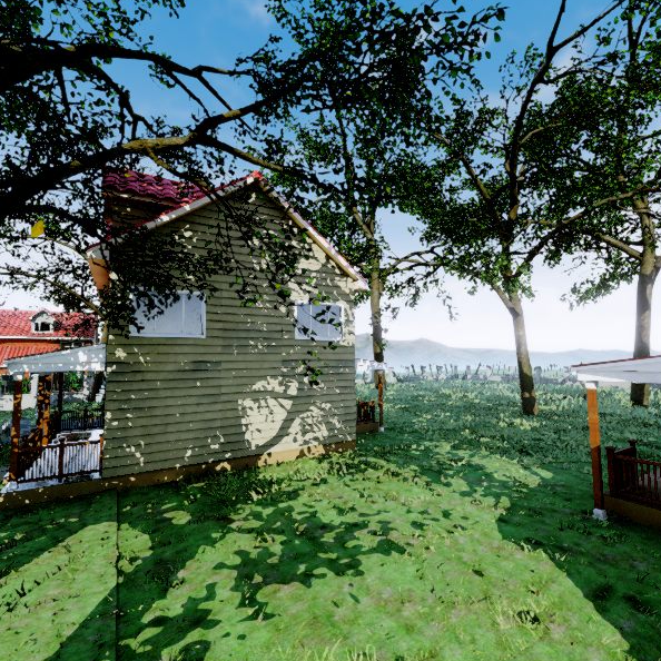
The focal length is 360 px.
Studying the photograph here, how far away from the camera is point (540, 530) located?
691 cm

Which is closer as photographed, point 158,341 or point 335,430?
point 158,341

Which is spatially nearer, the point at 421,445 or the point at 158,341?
the point at 158,341

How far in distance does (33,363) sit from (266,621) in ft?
27.2

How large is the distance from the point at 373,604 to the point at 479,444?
1035 centimetres

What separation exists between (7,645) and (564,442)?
53.5 feet

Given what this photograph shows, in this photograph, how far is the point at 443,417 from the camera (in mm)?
18880

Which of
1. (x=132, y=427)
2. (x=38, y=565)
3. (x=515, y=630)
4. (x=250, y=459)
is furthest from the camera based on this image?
(x=250, y=459)

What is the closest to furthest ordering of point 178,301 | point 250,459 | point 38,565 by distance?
point 38,565 < point 178,301 < point 250,459

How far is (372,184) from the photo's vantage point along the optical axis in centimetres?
588

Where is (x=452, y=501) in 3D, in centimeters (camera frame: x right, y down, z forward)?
(291, 407, 840)

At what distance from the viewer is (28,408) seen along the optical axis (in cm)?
2748

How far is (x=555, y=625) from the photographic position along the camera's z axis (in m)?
4.45

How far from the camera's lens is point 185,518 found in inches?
308

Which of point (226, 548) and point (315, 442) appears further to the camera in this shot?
point (315, 442)

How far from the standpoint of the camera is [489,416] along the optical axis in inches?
772

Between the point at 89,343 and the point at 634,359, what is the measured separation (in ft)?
158

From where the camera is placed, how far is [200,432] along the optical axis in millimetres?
10700

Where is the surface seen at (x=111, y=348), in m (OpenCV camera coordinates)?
(-5.88, 0.50, 9.73)

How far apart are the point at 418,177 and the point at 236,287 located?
26.5 metres

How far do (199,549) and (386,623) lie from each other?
3653 millimetres

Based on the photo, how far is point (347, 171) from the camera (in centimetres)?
580

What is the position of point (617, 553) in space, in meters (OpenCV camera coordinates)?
(4.94, 3.85, 6.02)
